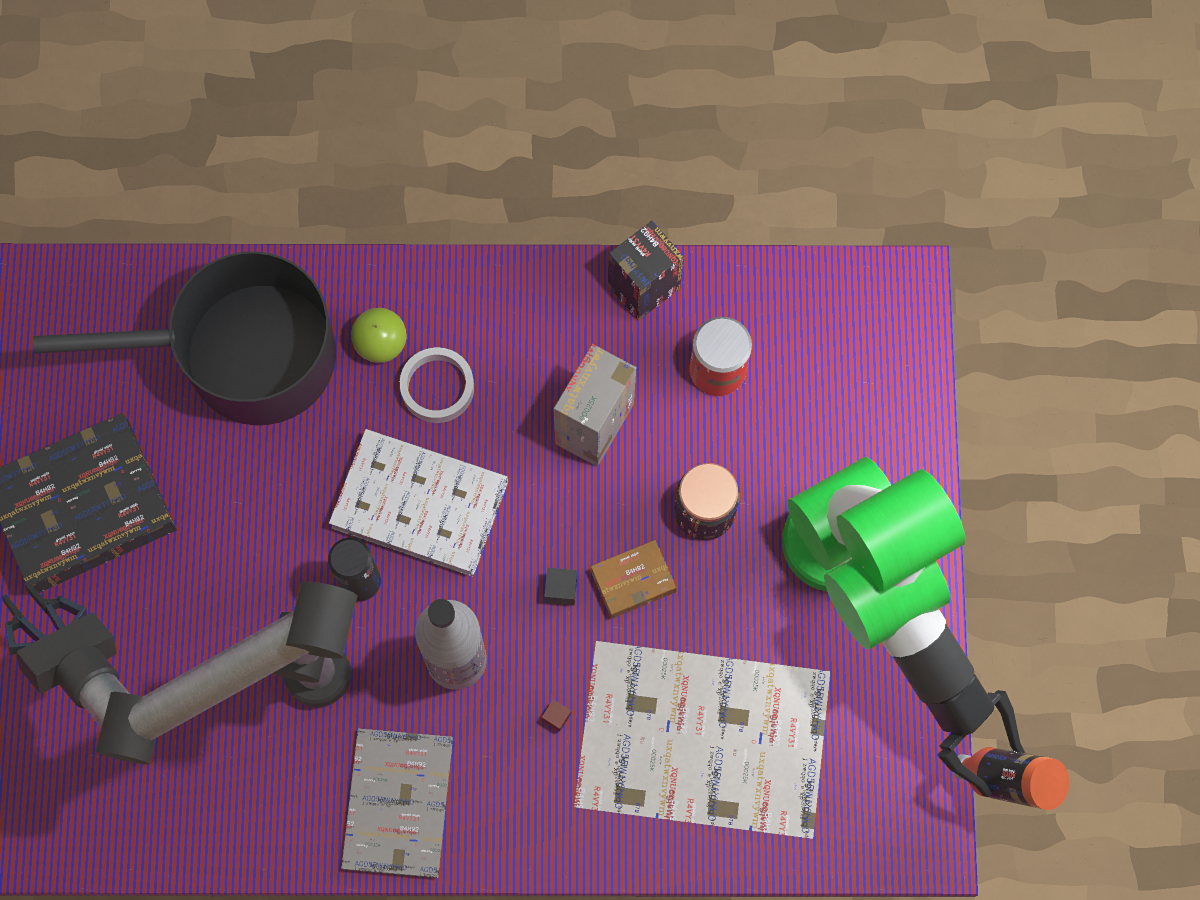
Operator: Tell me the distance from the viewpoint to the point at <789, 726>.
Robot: It's roughly 9 feet from the lens.
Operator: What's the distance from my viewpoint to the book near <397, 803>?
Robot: It's roughly 9 feet from the lens.
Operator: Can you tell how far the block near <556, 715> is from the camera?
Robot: The block near <556, 715> sits about 9 feet away.
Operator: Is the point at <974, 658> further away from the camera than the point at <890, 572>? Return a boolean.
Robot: true
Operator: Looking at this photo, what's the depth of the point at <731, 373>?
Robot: 9 feet or so.
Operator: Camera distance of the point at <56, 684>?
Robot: It's about 8 feet away.
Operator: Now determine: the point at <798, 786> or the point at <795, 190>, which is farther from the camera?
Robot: The point at <795, 190>.
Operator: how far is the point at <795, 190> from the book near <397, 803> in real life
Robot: My estimate is 5 feet.
